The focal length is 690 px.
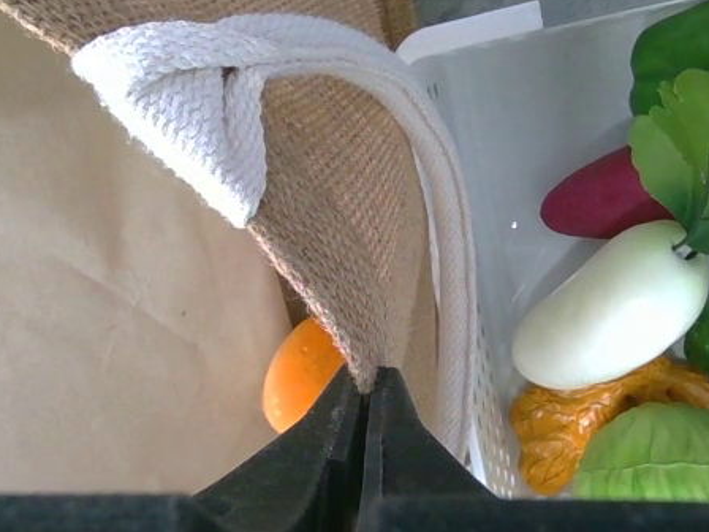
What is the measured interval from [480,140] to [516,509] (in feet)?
1.156

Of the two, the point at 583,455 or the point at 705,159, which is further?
the point at 583,455

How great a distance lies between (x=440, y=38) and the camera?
0.278 meters

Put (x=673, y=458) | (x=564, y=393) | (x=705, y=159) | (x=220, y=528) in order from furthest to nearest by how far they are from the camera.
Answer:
1. (x=564, y=393)
2. (x=673, y=458)
3. (x=705, y=159)
4. (x=220, y=528)

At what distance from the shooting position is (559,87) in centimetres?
35.1

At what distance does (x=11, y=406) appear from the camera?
0.889ft

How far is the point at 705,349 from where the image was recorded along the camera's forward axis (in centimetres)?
33.8

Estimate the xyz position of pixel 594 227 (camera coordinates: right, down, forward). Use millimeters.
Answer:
(121, -20, 341)

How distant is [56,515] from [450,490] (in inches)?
2.10

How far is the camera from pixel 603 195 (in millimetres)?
331

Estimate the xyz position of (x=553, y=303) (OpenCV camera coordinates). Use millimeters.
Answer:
(104, 19, 352)

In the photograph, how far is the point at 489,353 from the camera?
16.00 inches

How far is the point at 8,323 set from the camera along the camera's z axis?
0.893ft

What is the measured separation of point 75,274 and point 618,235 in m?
0.245

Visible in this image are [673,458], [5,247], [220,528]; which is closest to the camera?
[220,528]

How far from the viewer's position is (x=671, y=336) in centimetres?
30.5

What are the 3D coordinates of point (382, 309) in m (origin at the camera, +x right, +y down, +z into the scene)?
(0.006, 0.009, 0.136)

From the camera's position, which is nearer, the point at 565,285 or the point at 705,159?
the point at 705,159

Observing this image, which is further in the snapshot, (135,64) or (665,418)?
(665,418)

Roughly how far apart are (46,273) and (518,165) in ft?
0.775

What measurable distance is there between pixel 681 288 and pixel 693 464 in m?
0.081

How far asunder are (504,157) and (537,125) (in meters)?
0.024

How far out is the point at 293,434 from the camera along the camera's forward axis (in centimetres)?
10.0
